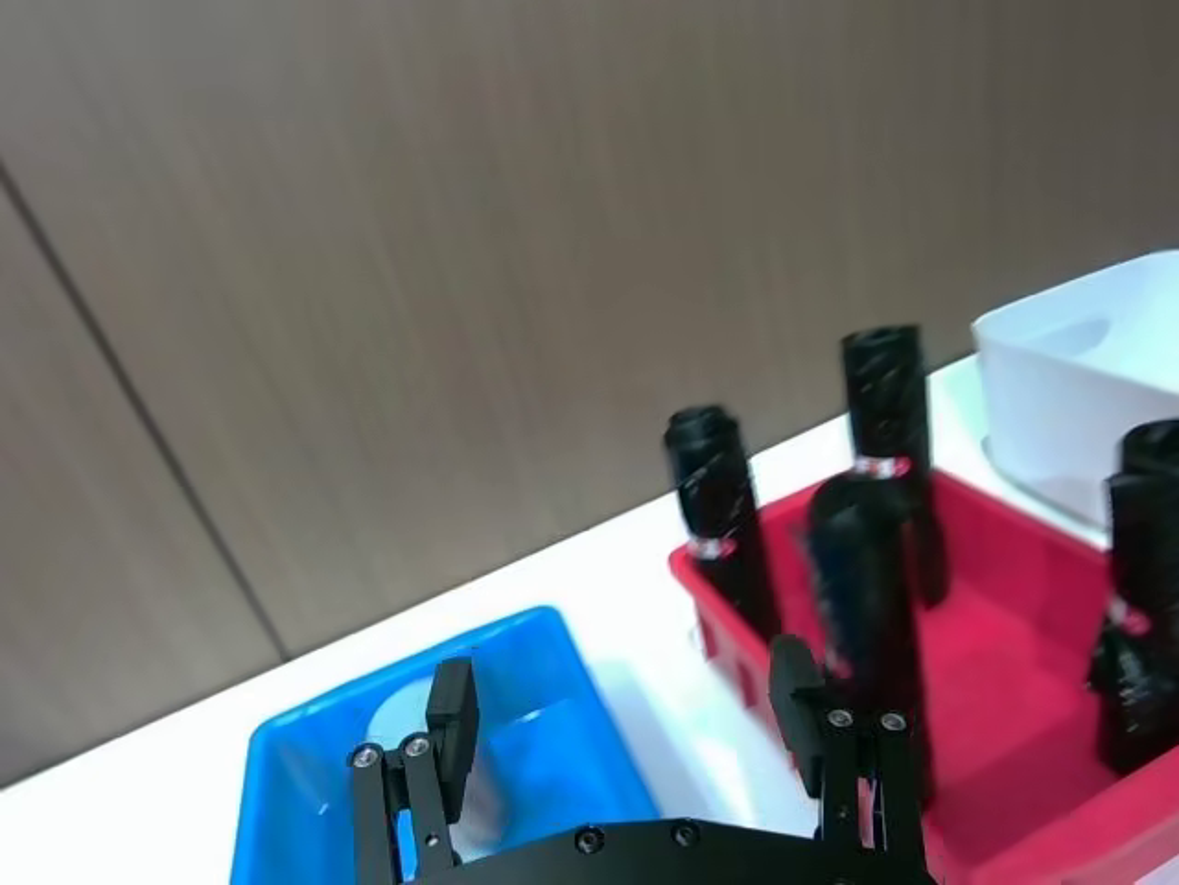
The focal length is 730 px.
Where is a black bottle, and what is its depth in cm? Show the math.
Position in the image: (702, 441)
Opposite edges: (690, 534), (758, 517)
Span in pixels = sqrt((758 - 690)^2 + (534 - 517)^2) = 70 px
Physical span: about 3.8 cm
Depth = focal length * physical span / span in pixels = 730 * 3.8 / 70 = 39.6 cm
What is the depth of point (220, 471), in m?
0.496
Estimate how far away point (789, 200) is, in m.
0.597
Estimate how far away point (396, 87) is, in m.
0.464
